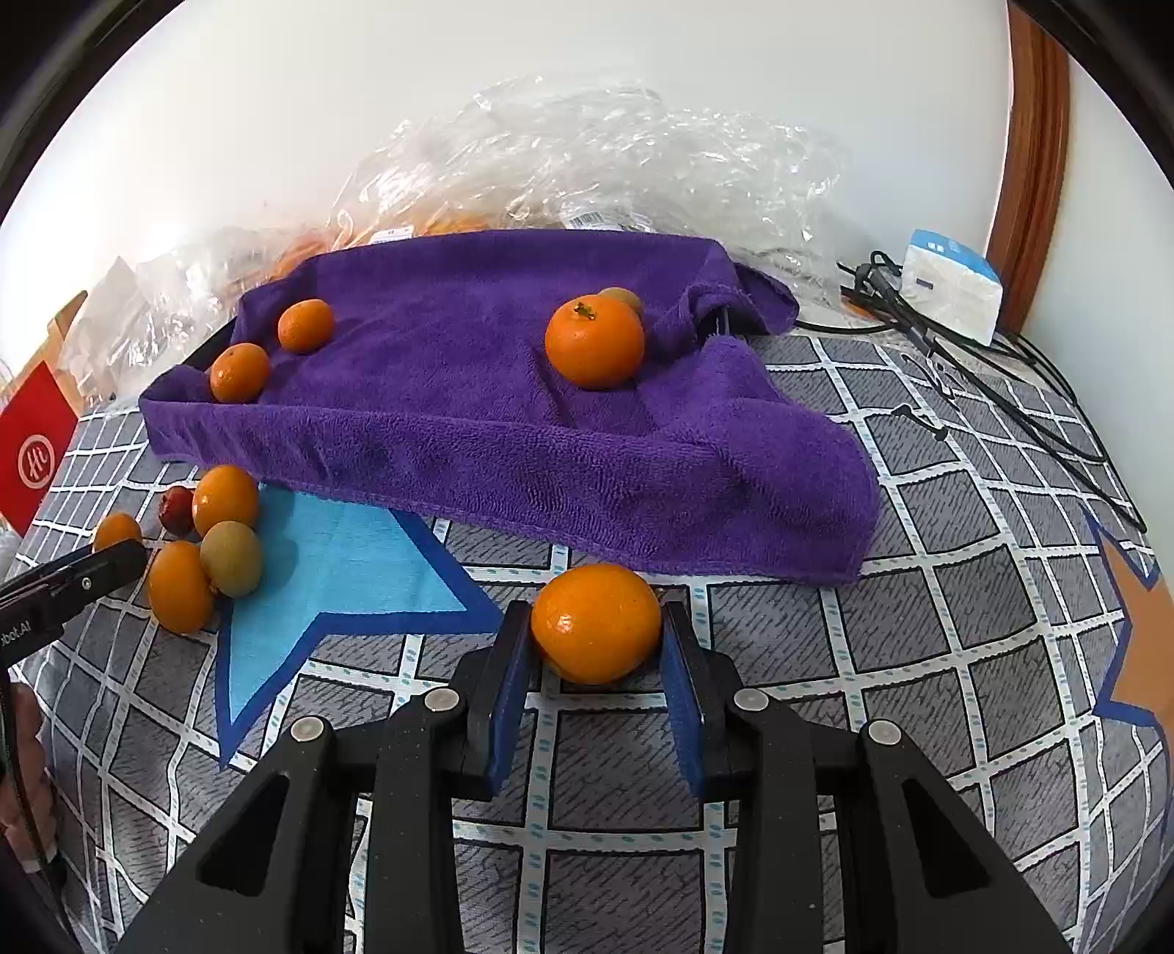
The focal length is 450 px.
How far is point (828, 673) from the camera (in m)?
0.11
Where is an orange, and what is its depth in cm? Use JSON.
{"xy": [596, 617], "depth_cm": 10.1}
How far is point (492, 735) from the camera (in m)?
0.07
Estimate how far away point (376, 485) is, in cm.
14.7
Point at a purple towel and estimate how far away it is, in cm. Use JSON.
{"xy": [434, 402], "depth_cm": 18.8}
